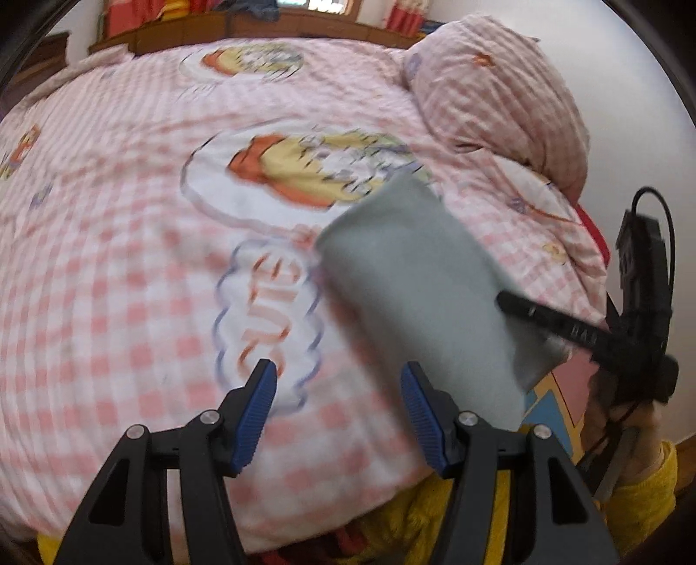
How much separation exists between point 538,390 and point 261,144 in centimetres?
109.6

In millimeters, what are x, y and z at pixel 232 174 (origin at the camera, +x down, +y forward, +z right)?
(-139, 264, -118)

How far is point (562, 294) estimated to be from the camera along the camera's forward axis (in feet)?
0.915

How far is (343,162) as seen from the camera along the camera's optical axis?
0.319m

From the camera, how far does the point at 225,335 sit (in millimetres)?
168

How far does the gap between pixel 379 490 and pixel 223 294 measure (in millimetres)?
181

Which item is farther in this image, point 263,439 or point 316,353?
point 316,353

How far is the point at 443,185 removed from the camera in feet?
1.153

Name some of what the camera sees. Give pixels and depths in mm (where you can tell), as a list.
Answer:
- pink-and-white checked quilt [108,283]: 161 mm
- pillow [500,100]: 342 mm
- yellow sleeve [648,491]
- pants [417,286]: 176 mm

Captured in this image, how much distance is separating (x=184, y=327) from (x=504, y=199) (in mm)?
506

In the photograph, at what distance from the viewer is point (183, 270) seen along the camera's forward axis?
186 millimetres

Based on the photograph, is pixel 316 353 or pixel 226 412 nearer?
pixel 226 412

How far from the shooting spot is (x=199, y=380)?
0.148 m

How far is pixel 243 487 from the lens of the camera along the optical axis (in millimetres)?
126

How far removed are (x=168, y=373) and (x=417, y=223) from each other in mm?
214

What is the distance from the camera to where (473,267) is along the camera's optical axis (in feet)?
0.653

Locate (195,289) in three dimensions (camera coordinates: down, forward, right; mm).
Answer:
(-6, 181, -107)

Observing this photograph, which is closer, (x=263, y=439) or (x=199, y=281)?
(x=263, y=439)
